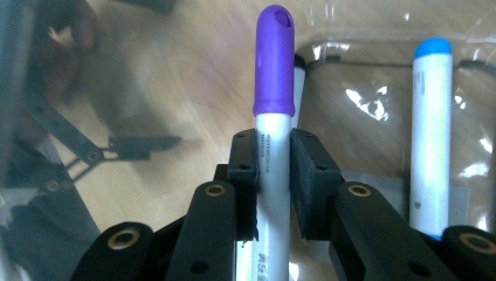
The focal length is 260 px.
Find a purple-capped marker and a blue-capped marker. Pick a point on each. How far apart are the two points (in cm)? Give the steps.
Purple-capped marker: pixel (273, 100), depth: about 9.9 cm
Blue-capped marker: pixel (429, 128), depth: about 11.3 cm
Difference across the image: about 7.2 cm
Depth difference = 11.3 - 9.9 = 1.4 cm
Distance = sqrt(difference across the image^2 + depth difference^2) = sqrt(7.2^2 + 1.4^2) = 7.3 cm
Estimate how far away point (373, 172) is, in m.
0.137
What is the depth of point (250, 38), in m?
0.163
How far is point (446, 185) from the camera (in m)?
0.111
